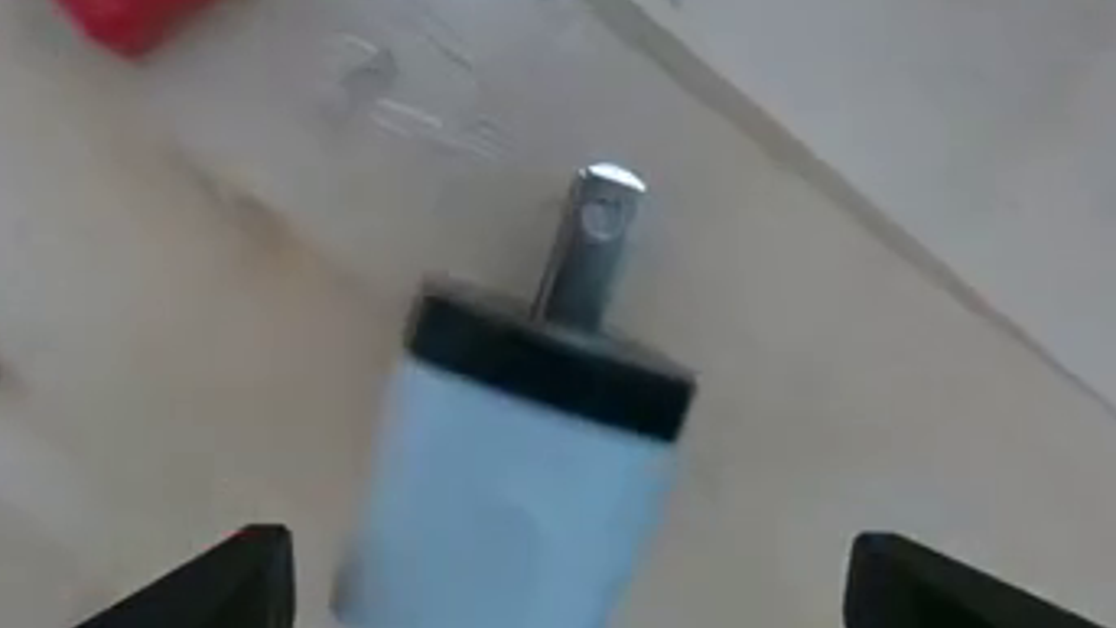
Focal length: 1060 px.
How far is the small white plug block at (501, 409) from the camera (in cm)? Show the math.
Actual span ≈ 2.5 cm
Edge pixels: (394, 381), (677, 457)
Apparent span = √((677 - 394)² + (457 - 381)²) = 293 px
Distance from the camera = focal length · actual span / apparent span = 1060 · 2.5 / 293 = 9.0 cm
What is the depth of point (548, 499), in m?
0.091
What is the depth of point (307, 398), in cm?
12.0
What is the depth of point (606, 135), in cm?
11.8
